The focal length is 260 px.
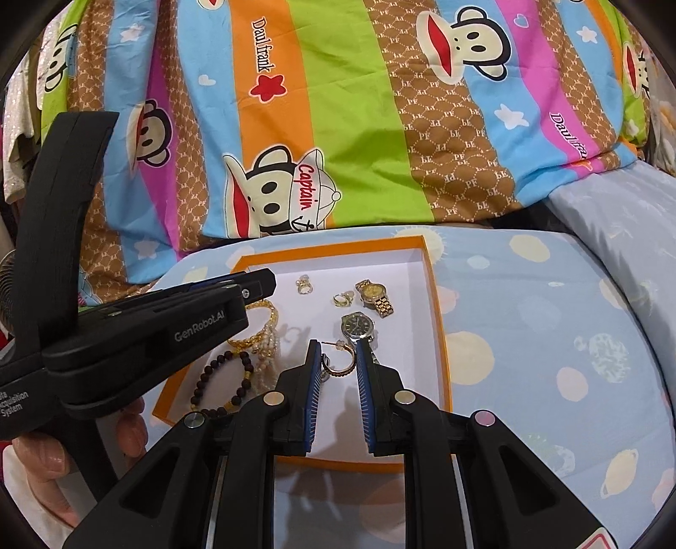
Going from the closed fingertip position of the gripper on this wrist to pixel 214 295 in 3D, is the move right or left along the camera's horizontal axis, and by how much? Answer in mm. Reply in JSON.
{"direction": "left", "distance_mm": 48}

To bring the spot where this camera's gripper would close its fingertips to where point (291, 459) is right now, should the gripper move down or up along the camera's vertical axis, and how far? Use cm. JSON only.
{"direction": "down", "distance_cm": 7.7}

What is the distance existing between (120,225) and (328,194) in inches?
18.71

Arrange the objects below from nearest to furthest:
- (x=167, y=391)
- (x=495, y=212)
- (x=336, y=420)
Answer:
(x=336, y=420)
(x=167, y=391)
(x=495, y=212)

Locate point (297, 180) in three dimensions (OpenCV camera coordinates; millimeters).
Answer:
(-71, -177, 417)

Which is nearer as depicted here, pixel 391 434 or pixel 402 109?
pixel 391 434

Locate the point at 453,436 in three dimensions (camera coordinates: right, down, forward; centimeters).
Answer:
(3.5, 4.7, 6.5)

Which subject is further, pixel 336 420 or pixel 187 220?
pixel 187 220

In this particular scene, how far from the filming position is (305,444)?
66mm

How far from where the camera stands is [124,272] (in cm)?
46.7

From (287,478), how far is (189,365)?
0.501 feet

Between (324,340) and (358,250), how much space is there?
0.338ft

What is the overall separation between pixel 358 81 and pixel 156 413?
53.6cm

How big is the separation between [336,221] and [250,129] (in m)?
0.236

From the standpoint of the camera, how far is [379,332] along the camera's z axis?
20.9 centimetres

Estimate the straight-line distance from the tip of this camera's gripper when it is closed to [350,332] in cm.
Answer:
6.5

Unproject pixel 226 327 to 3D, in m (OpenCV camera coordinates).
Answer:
(-0.045, 0.017, 0.096)

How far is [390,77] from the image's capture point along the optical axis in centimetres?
33.5

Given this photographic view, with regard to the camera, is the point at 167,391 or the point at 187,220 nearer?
the point at 167,391

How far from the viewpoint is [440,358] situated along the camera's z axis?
159 mm

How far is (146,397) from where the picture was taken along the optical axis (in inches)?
7.73

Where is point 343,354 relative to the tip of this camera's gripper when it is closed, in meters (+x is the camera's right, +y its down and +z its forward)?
(0.001, -0.002, -0.002)

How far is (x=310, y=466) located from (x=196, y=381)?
0.136 meters

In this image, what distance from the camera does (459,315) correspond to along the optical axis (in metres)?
0.201

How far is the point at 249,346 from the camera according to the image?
22.2 cm

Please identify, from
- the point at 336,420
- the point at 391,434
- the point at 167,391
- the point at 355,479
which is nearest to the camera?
the point at 391,434

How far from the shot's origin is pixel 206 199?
1.535ft
